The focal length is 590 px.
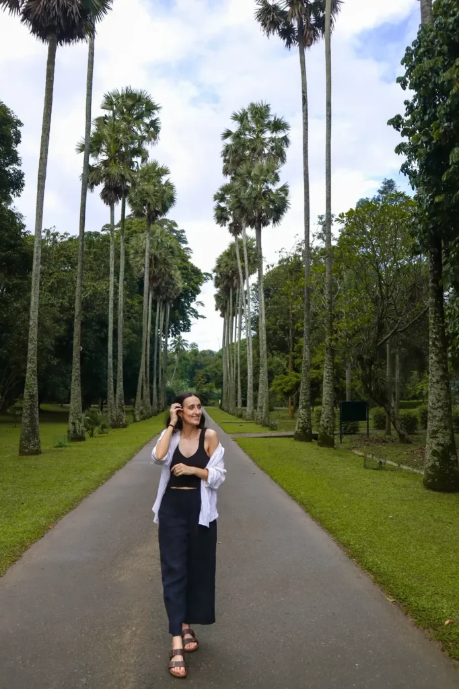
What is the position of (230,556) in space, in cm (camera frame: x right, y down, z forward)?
(1, 236, 661)

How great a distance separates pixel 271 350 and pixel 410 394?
12390 millimetres

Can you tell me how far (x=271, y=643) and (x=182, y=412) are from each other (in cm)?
176

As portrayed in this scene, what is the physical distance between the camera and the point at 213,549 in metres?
4.22

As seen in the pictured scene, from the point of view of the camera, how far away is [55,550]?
6.72 m

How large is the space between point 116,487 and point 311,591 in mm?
6731

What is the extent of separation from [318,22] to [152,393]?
43.7m

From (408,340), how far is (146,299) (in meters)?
19.4

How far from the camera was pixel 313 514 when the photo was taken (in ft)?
29.0

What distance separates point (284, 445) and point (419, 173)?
41.5 ft

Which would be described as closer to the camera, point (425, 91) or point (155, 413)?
point (425, 91)

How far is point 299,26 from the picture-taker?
981 inches

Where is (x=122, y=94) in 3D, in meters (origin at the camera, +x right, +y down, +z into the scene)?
(-5.98, -13.94, 33.06)

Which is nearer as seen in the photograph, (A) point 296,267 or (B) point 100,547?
(B) point 100,547

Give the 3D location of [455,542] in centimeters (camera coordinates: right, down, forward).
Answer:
(276, 241, 722)

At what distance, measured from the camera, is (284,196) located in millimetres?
34344

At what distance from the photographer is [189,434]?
435 centimetres

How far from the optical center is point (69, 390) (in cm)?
4216

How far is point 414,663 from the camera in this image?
395 cm

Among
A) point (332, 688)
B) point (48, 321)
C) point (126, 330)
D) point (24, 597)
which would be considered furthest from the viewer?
point (126, 330)

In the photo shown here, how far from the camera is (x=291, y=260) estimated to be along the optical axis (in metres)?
43.7

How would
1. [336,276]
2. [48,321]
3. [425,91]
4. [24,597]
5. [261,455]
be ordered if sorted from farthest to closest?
[48,321]
[336,276]
[261,455]
[425,91]
[24,597]

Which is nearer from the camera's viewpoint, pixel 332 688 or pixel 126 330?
pixel 332 688
